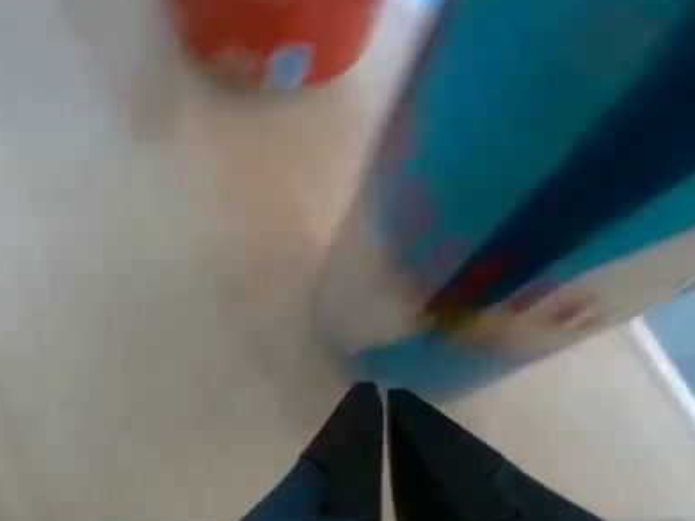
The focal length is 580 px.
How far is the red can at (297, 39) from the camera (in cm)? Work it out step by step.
True size ≈ 5.3 cm
Opposite edges: (183, 39), (367, 39)
Size in the image = 367 − 183 = 184 px
Distance from the camera = focal length × true size / size in the image = 580 × 5.3 / 184 = 16.7 cm
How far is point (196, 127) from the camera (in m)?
0.167
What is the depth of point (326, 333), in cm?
15.4
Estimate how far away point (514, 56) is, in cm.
6.1
